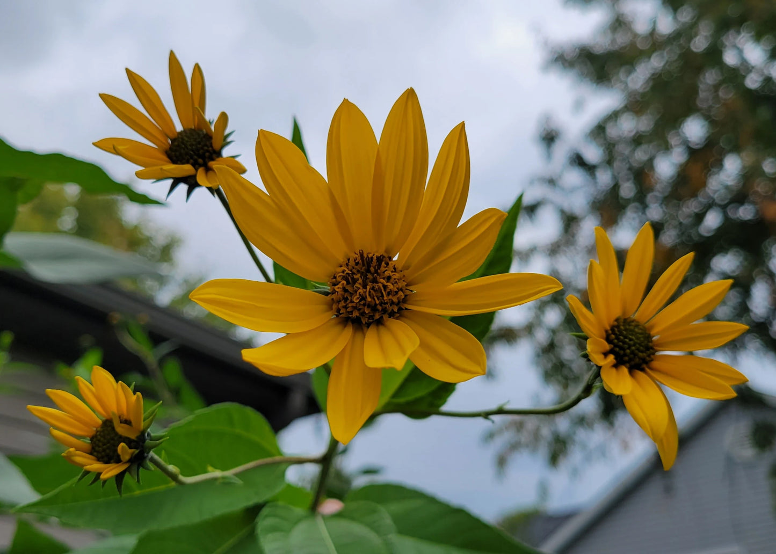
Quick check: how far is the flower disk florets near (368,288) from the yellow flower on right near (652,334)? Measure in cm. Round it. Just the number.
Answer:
7
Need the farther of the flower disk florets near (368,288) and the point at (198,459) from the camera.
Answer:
point at (198,459)
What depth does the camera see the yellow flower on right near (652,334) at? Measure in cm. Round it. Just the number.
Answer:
21
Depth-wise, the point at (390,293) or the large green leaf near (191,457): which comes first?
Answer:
point at (390,293)
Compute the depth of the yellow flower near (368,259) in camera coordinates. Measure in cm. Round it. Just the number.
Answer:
20
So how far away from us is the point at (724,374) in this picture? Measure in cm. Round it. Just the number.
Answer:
19
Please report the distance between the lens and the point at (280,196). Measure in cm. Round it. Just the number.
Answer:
18
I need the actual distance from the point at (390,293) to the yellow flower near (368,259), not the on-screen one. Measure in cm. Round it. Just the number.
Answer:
1
